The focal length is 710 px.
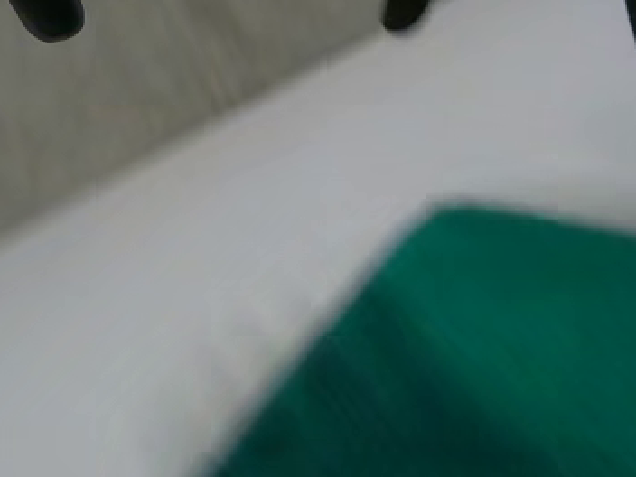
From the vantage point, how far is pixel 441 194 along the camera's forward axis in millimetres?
401

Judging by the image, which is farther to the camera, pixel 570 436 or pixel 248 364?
pixel 248 364

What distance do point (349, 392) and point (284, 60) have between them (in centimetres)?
52.0

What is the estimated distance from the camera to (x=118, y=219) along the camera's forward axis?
59.0 cm

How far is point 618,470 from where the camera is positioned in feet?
0.71

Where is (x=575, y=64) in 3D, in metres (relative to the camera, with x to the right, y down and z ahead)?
(0.179, -0.122, 0.483)

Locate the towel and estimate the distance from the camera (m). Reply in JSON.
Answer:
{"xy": [562, 465], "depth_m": 0.226}

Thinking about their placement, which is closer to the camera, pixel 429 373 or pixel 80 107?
pixel 429 373

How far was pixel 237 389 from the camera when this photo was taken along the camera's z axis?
325 millimetres

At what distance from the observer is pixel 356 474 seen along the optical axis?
0.25 meters

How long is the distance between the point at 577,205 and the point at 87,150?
50.1cm

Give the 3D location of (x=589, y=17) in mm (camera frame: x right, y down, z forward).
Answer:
(216, -176, 549)

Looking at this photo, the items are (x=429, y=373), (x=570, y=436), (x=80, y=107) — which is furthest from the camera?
(x=80, y=107)

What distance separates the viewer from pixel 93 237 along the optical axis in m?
0.58

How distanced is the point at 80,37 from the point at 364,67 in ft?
0.89

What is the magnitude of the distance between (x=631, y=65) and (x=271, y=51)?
39.0 cm

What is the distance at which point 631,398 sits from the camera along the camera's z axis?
236mm

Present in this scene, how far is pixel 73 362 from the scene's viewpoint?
408 mm
